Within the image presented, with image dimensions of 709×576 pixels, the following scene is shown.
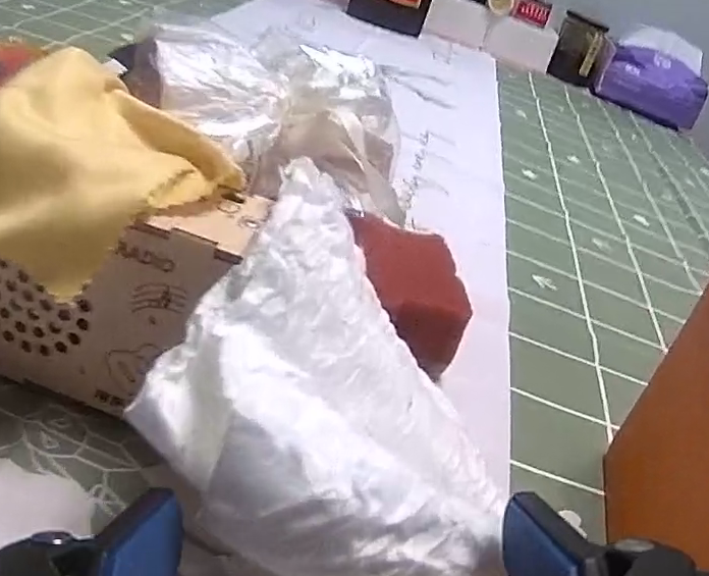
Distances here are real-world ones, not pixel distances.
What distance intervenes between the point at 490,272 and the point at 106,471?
0.819 ft

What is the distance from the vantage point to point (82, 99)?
0.218 m

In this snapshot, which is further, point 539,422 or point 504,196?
point 504,196

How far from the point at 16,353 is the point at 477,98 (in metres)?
0.593

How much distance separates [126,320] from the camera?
0.209m

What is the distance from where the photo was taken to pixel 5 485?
0.195 meters

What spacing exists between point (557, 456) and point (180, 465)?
7.11 inches

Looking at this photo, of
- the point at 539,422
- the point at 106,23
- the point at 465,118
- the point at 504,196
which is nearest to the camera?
the point at 539,422

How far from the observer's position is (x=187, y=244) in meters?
0.196

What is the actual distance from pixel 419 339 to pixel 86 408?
0.127m

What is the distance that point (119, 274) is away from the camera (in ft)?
0.665

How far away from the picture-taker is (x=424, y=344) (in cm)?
29.4

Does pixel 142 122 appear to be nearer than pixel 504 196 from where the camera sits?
Yes

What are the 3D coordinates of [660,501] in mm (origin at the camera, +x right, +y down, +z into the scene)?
(99, 68, 227)

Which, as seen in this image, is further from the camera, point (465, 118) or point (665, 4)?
point (665, 4)

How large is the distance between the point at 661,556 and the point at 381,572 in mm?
67

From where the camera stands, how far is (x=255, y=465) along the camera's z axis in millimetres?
141

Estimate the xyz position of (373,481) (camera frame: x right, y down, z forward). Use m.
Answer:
(0.004, 0.039, 0.149)

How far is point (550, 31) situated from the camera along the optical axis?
3.209 feet

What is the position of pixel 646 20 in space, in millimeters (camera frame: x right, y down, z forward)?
(422, -390, 1007)

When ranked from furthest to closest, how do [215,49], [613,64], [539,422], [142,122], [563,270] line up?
1. [613,64]
2. [563,270]
3. [539,422]
4. [215,49]
5. [142,122]

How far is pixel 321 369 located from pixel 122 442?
84mm

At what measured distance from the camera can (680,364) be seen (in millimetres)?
254
